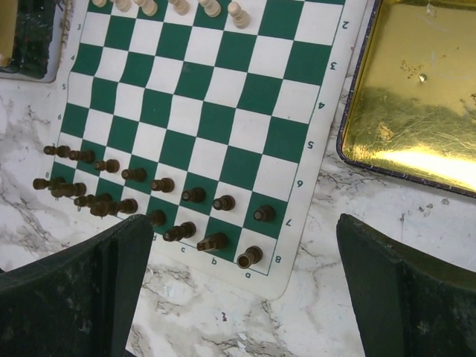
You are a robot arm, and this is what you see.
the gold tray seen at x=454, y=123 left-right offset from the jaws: 0.167 meters right
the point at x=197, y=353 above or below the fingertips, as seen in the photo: below
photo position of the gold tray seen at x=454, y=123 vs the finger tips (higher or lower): higher
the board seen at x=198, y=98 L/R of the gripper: left
